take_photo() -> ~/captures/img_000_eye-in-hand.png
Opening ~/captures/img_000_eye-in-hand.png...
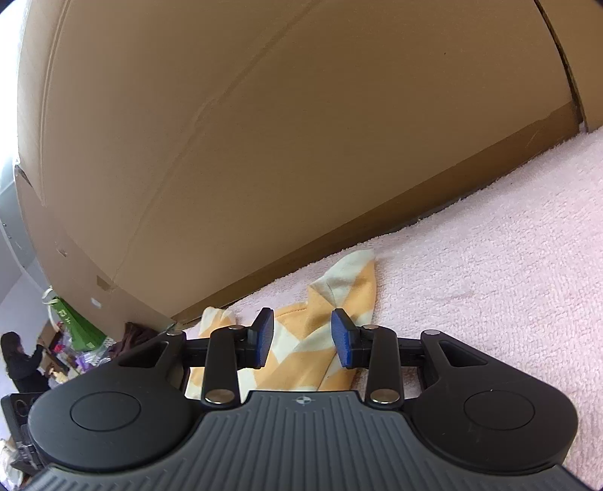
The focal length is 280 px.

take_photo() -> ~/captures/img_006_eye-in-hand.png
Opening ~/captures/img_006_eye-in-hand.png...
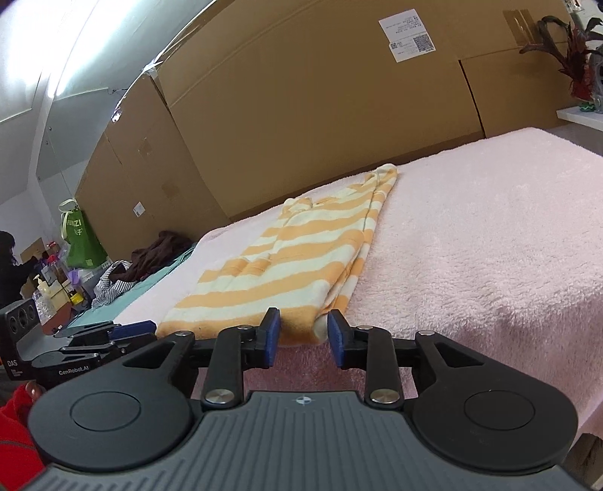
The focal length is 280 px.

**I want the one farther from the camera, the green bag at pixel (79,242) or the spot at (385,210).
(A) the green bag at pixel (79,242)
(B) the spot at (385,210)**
A

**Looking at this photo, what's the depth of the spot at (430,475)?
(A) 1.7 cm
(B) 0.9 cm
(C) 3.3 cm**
C

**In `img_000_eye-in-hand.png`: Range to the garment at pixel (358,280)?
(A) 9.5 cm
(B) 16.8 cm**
B

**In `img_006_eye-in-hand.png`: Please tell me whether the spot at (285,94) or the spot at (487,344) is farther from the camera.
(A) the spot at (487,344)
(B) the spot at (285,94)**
B

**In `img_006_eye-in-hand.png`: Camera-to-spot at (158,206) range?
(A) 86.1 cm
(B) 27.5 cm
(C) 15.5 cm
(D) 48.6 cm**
A

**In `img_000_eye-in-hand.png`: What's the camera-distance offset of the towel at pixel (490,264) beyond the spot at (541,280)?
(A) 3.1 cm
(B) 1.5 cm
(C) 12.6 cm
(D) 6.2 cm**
A

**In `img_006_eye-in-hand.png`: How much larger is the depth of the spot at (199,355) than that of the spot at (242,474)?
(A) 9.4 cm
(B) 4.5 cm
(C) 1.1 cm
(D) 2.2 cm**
B

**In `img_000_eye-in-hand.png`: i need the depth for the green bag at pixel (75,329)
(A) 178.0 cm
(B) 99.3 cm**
B

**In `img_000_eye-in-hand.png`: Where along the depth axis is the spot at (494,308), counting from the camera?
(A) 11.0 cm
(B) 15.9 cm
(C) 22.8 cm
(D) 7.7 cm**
A

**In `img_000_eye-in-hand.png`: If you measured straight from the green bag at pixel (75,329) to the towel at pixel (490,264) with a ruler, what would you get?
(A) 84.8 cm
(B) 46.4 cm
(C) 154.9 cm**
C

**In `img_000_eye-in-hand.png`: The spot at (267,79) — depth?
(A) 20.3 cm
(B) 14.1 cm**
B

